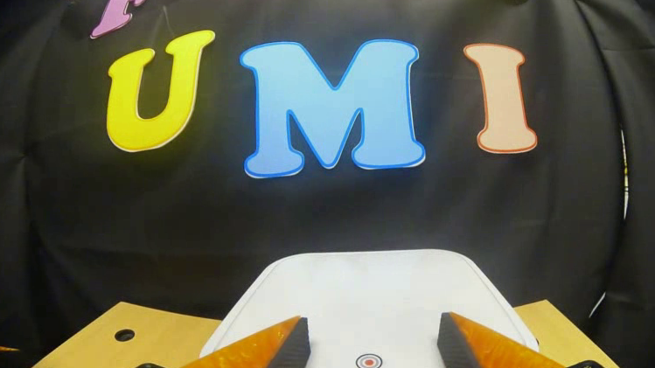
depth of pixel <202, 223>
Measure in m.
0.534 m

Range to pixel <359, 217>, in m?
0.525 m

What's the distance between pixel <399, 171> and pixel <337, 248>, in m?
0.208 m

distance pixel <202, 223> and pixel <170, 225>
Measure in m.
0.086 m

